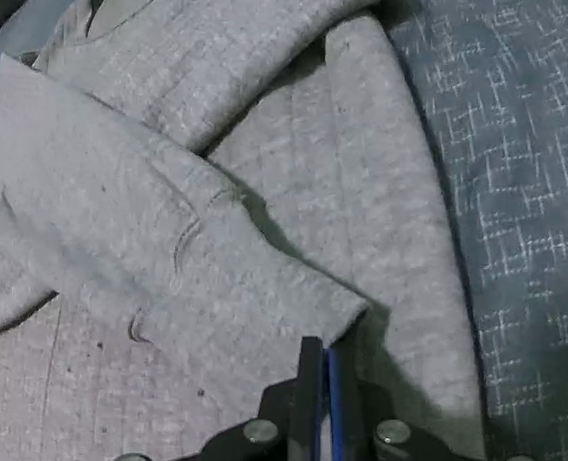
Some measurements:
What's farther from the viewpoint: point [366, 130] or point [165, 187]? point [165, 187]
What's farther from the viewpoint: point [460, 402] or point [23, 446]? point [23, 446]
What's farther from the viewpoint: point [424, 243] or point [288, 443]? point [424, 243]
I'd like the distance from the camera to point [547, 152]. 12.8 cm
